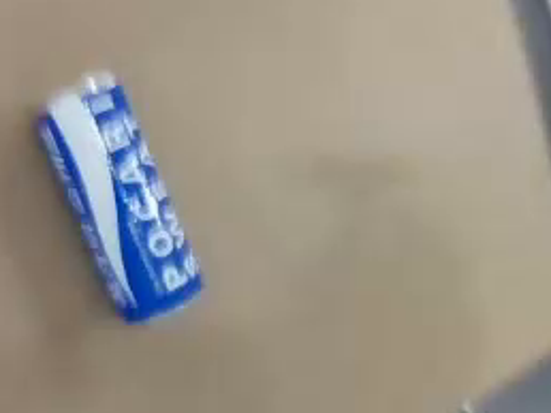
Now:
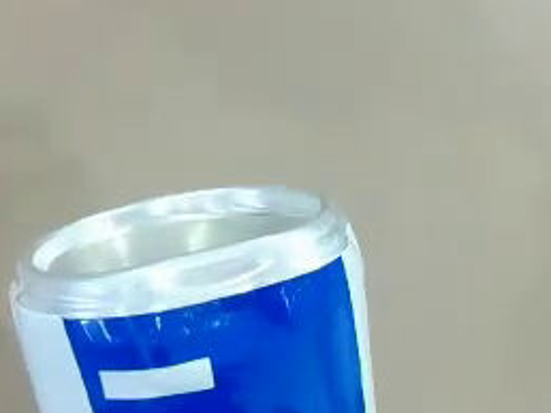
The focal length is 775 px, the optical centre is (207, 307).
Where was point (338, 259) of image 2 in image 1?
moved
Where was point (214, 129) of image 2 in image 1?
out of view
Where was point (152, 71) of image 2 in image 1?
out of view
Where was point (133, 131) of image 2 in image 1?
out of view
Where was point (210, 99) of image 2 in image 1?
out of view
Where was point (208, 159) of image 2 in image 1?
out of view
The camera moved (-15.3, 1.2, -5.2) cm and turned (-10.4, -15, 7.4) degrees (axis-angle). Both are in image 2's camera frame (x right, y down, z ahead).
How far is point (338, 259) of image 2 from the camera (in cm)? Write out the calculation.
Same point in image 1: it moved, so can't triangulate
Depth by eye ≈ 10.3 cm
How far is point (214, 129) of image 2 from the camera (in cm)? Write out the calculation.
Same point in image 1: out of view, so can't triangulate
Depth by eye ≈ 44.8 cm
